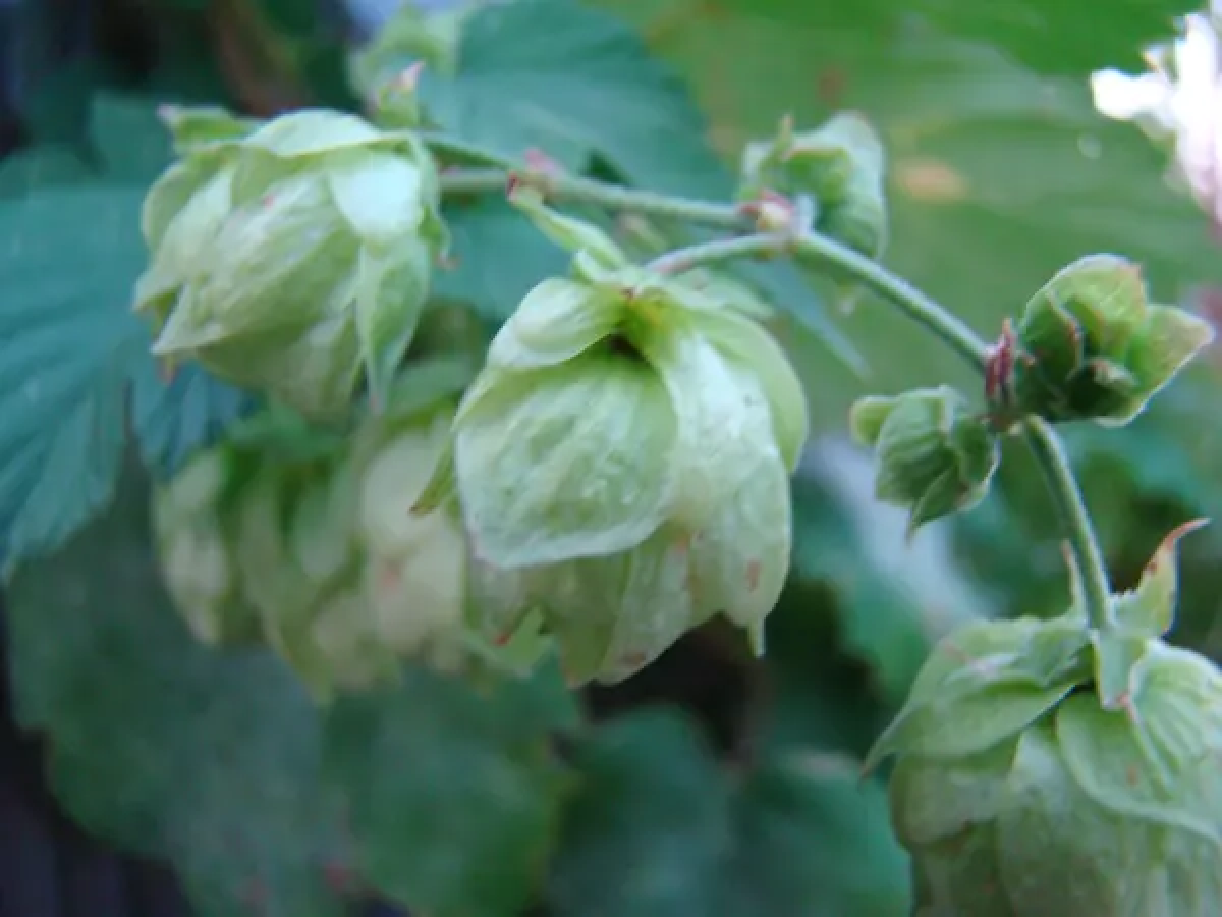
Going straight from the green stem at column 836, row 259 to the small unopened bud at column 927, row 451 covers 2 centimeters.
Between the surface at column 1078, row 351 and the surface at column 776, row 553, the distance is 3 centimeters.
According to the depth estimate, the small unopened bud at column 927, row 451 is 18 centimeters from the camera.
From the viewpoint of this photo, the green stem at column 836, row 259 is 18 centimeters away.
